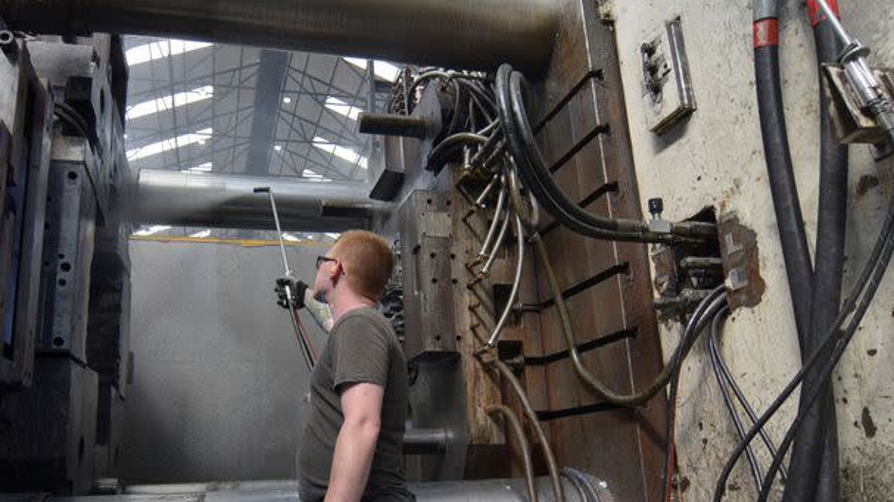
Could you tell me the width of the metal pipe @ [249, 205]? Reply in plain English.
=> Something like 0.34 m.
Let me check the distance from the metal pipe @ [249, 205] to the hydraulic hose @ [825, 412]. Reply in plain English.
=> Looks like 3.69 m.
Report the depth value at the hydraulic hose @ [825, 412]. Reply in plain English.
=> Close to 1.56 m.
